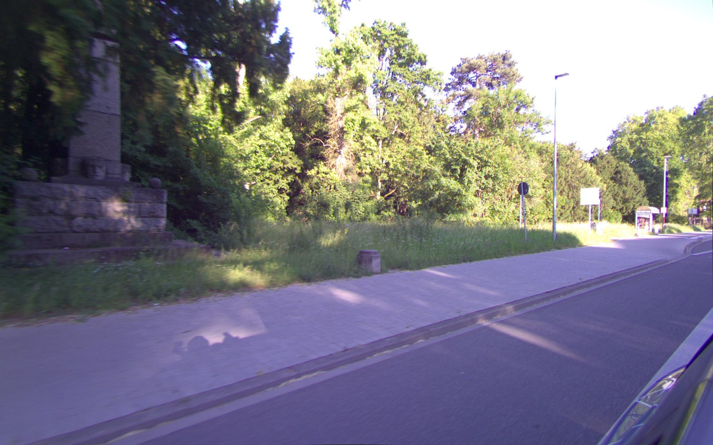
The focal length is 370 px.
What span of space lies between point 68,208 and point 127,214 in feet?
3.94

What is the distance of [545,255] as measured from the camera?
14.1 metres

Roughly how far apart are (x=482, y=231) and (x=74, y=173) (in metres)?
14.8

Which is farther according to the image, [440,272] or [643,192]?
[643,192]

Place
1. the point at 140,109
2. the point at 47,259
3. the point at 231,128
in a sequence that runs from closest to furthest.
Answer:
the point at 140,109, the point at 231,128, the point at 47,259

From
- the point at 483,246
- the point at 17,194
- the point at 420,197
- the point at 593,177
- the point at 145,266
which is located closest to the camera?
the point at 145,266

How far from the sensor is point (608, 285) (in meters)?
8.55

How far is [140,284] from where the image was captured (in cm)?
581

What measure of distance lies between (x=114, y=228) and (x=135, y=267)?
340cm

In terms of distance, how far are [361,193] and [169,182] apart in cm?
1750

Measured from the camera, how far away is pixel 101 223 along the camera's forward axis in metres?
9.04

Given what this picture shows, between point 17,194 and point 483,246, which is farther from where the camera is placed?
point 483,246

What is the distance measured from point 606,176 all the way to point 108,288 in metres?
92.0

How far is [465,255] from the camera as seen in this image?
472 inches

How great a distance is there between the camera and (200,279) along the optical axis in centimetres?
667

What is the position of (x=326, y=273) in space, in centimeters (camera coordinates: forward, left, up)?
(806, 56, -115)

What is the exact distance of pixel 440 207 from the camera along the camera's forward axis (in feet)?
117

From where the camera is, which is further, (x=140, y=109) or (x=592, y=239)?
(x=592, y=239)

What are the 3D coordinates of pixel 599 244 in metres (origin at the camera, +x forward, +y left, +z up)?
(20.81, -13.97, -1.41)

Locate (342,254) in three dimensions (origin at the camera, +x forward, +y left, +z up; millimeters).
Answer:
(9503, 229, -902)

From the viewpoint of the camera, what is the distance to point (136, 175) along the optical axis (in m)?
12.5

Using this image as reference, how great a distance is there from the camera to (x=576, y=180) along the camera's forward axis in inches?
2775

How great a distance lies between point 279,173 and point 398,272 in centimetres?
3578
